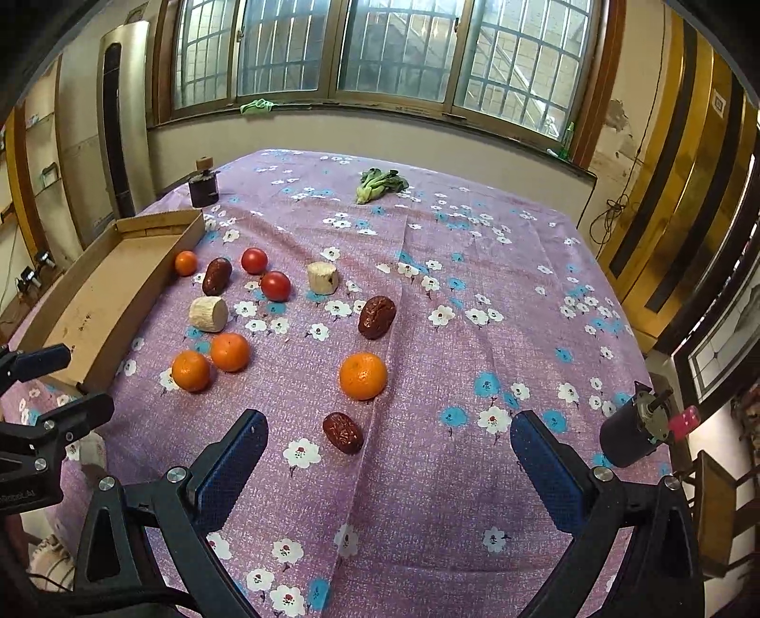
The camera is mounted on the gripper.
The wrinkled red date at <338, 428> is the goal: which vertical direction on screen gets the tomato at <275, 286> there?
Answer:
down
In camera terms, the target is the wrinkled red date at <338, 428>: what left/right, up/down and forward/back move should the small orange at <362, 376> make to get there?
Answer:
0.015 metres left, then 0.033 metres down, then 0.020 metres back
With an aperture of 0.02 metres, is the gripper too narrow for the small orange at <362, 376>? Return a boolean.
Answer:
true
